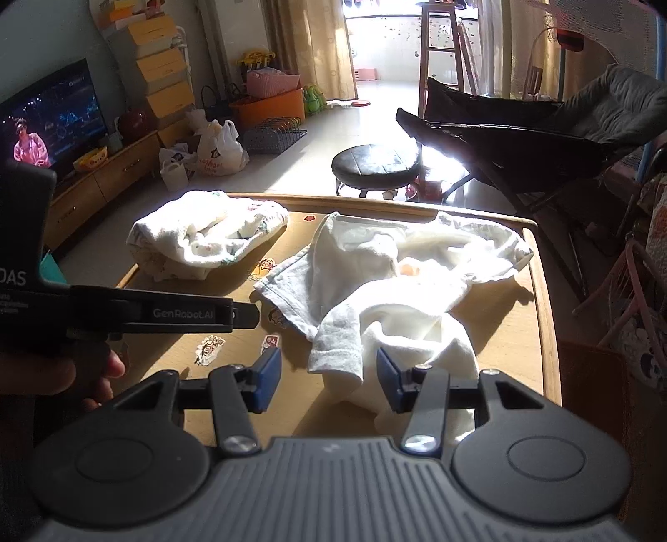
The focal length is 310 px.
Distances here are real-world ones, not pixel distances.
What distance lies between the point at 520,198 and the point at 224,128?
1.493m

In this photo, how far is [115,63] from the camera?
1.411 metres

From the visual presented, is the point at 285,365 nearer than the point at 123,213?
Yes

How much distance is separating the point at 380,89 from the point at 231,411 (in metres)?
3.687

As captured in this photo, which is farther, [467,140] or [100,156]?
[100,156]

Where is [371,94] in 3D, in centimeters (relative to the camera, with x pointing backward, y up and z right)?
(-286.1, 197.4, 43.4)

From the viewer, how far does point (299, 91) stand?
1.986 m

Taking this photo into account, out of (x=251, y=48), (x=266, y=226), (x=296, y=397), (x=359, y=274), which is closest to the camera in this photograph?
(x=296, y=397)

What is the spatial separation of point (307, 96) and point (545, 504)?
2713 millimetres

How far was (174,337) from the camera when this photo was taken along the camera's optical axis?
27.2cm

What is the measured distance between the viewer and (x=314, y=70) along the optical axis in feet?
7.822

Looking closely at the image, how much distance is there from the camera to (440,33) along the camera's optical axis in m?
2.614

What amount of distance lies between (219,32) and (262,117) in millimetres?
1109

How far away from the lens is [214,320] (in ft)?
0.485

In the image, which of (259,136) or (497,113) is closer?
(497,113)

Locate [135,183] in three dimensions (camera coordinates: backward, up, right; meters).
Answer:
(-1.694, 0.637, -1.294)

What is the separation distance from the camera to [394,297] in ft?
0.731

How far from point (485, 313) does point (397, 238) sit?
0.113m

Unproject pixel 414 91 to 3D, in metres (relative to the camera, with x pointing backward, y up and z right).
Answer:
(-2.846, 2.048, 0.911)

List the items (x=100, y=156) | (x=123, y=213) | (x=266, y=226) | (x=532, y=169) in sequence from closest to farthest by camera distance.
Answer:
1. (x=266, y=226)
2. (x=532, y=169)
3. (x=100, y=156)
4. (x=123, y=213)

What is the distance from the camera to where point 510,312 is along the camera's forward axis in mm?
244

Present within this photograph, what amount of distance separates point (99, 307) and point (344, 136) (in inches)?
80.04

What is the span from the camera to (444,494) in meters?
0.040
